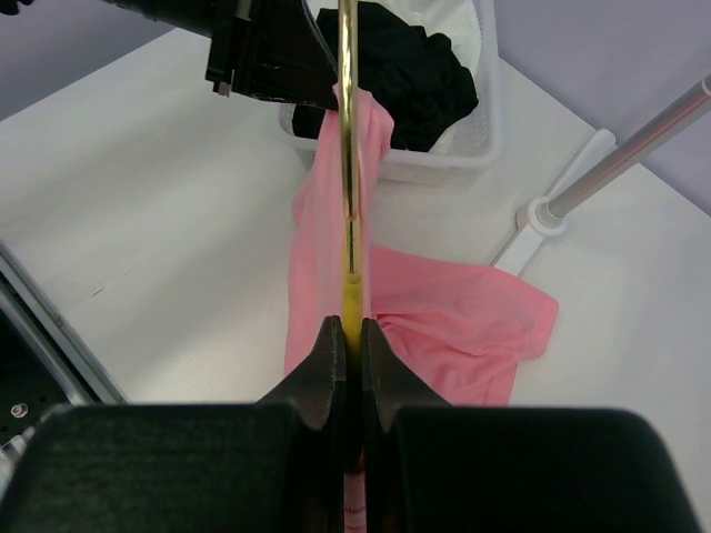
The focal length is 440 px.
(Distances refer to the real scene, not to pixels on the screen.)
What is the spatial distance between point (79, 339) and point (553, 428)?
0.541 metres

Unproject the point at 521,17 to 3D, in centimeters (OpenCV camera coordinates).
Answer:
(23.3, -36.7, 62.1)

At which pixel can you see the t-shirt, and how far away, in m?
(443, 310), 0.485 m

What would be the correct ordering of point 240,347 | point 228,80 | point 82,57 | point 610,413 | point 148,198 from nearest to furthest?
1. point 610,413
2. point 228,80
3. point 240,347
4. point 148,198
5. point 82,57

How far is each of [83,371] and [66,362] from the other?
0.078ft

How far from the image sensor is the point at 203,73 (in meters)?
0.614

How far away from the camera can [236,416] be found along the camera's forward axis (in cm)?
3.4

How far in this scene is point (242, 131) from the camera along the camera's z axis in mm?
583

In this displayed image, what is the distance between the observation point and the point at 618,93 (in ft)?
1.943

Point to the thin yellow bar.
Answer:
(348, 166)

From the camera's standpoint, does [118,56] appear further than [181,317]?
Yes

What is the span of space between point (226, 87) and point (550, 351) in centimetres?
44.5

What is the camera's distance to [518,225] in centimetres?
56.2

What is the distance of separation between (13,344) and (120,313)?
0.344ft

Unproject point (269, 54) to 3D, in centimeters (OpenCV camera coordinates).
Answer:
(-5.7, -13.6, 27.2)

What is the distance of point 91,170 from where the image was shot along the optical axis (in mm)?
540

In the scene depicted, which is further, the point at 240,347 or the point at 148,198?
the point at 148,198

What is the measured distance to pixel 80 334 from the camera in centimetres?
46.7

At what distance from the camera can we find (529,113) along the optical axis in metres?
0.645
